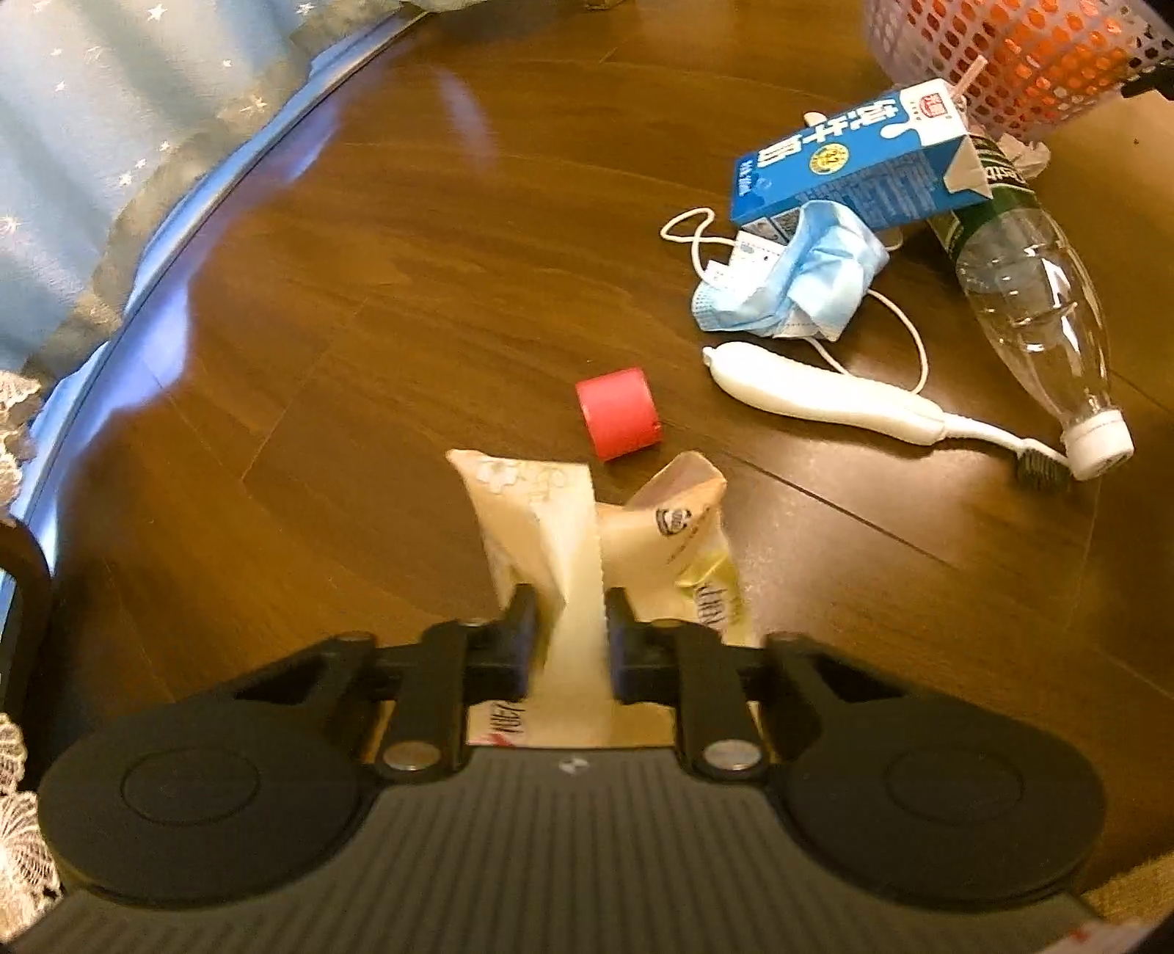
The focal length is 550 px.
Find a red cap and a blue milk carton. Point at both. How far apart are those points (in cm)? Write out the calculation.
Red cap: pixel (617, 405), depth ≈ 21.3 cm
Blue milk carton: pixel (899, 157), depth ≈ 15.7 cm
Difference across the image ≈ 14.3 cm
Depth difference = 21.3 − 15.7 = 5.6 cm
Distance = √(difference across the image² + depth difference²) = √(14.3² + 5.6²) = 15.4 cm
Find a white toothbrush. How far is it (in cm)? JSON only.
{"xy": [756, 376], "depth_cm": 21.8}
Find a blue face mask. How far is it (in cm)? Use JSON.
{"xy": [805, 289], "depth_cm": 19.6}
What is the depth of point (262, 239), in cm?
39.9
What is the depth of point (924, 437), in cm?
19.3
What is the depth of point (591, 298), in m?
0.272
